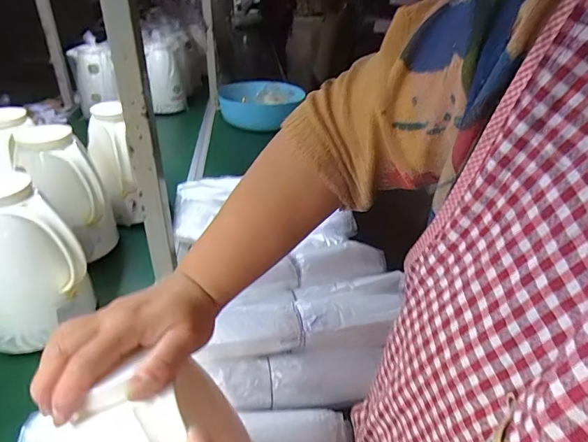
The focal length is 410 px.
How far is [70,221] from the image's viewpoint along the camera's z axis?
0.751 m

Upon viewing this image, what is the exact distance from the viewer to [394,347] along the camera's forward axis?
29.9cm

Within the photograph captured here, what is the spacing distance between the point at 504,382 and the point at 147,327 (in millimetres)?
228

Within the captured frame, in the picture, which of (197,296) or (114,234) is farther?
(114,234)

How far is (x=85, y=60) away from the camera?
1.491 m

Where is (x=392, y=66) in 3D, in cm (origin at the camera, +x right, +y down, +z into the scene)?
(6.9, -10.8, 28.7)

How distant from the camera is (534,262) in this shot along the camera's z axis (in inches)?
7.64

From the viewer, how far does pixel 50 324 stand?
0.614 meters

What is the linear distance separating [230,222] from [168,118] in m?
1.570

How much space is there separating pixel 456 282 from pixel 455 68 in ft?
0.422

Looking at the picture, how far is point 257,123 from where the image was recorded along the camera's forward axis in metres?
1.542

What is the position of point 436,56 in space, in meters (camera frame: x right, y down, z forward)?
(0.092, -0.106, 0.263)

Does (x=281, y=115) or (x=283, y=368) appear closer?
(x=283, y=368)

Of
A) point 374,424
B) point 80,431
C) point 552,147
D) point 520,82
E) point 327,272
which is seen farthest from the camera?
point 327,272

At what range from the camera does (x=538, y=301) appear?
189 millimetres

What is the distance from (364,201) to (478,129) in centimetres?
14.6

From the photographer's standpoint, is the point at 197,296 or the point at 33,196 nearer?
the point at 197,296

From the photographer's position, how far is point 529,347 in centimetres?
19.1

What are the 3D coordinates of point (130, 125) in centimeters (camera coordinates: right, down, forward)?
(-20.7, -12.0, 51.6)

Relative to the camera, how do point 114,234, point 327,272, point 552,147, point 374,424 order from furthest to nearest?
point 114,234
point 327,272
point 374,424
point 552,147

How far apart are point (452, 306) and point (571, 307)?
0.064m

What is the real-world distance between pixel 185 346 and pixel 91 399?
67 millimetres

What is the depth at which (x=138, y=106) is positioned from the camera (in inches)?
19.96
